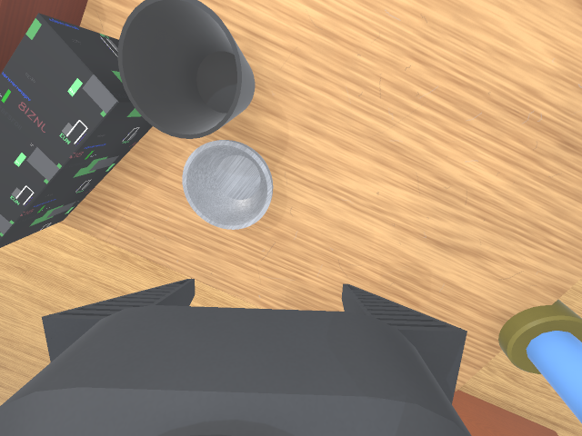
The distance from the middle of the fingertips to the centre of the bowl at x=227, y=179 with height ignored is 0.07 metres.
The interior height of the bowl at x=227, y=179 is 0.04 metres.
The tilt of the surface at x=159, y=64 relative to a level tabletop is 82 degrees.
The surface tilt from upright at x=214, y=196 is 32 degrees.
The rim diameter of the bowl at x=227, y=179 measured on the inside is 0.08 metres.
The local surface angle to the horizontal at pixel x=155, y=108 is 82 degrees.
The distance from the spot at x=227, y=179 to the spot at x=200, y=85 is 0.09 metres.
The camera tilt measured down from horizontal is 67 degrees.
